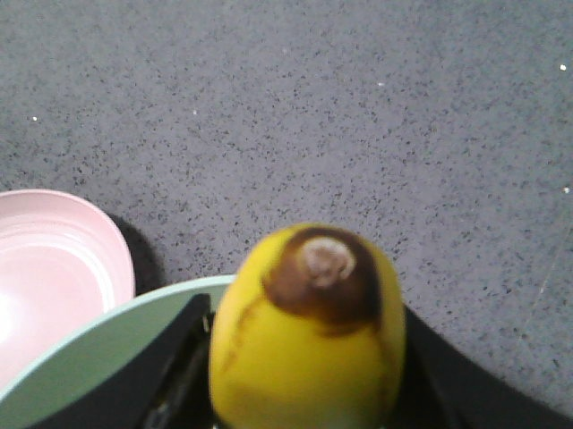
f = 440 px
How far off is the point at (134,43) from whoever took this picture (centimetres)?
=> 42.8 centimetres
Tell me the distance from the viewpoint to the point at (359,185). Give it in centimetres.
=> 29.7 centimetres
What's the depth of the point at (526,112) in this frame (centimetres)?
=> 31.3 centimetres
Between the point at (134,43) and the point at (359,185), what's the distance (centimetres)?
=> 27.4 centimetres
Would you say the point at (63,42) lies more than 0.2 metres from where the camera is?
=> yes
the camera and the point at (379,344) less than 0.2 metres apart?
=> yes
